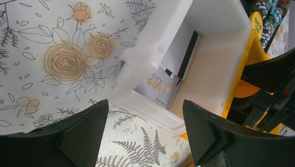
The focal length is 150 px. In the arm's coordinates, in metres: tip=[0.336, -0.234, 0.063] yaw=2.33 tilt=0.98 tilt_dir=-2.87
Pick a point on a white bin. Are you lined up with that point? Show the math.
White bin: pixel (153, 52)
Spot straight below the gripper: (141, 102)
Error right in the image ~ -0.010 m, ignoring height (the point only appears right of the landing spot because of the viewpoint)
Error up in the image ~ 0.046 m
Image right, in the arm's axes = (cos(yaw), sin(yaw)) = (cos(2.33), sin(2.33)) = (-0.688, 0.725)
Image up, in the arm's axes = (-sin(yaw), cos(yaw)) = (-0.725, -0.688)
Move = error right * image right + error up * image up = -0.010 * (-0.688, 0.725) + 0.046 * (-0.725, -0.688) = (-0.026, -0.039) m
New position = tip + move = (0.336, -0.234) + (-0.026, -0.039) = (0.310, -0.273) m
Length of the move = sqrt((-0.026)**2 + (-0.039)**2) = 0.047 m
Lined up (within 0.02 m)? 0.047 >= 0.02, so no
